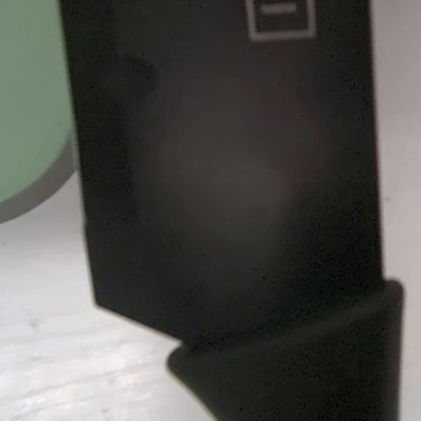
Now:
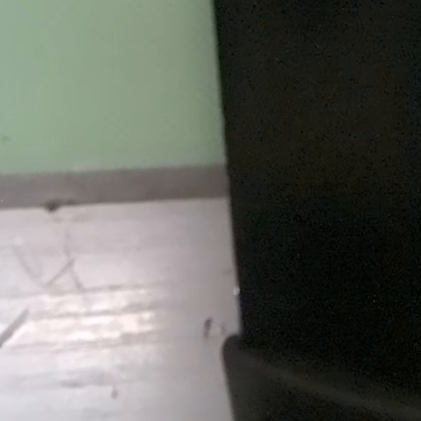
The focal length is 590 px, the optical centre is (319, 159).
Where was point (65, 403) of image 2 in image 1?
out of view
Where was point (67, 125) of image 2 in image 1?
out of view
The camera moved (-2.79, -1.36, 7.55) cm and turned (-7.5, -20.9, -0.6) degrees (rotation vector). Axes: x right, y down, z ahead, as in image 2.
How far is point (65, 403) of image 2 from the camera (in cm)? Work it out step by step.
Same point in image 1: out of view, so can't triangulate
Depth by eye ≈ 9.1 cm
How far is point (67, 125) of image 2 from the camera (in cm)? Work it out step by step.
Same point in image 1: out of view, so can't triangulate
Depth by eye ≈ 7.8 cm
